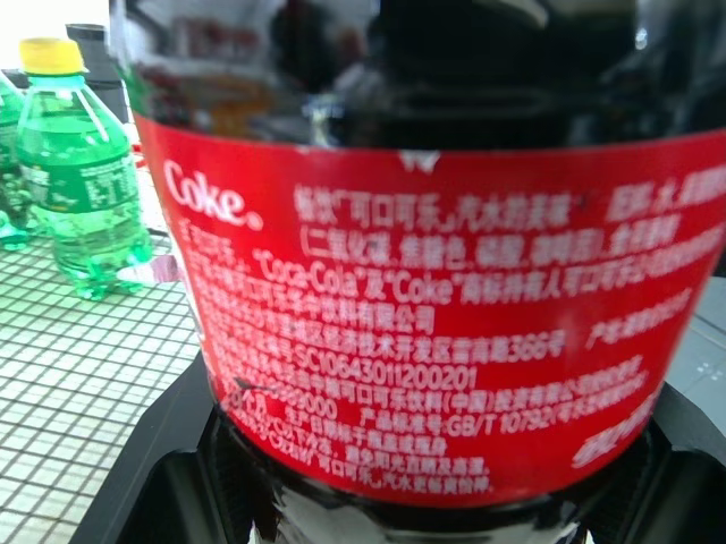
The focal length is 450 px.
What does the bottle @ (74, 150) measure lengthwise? 6.0 inches
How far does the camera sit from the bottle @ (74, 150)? 9.9 inches
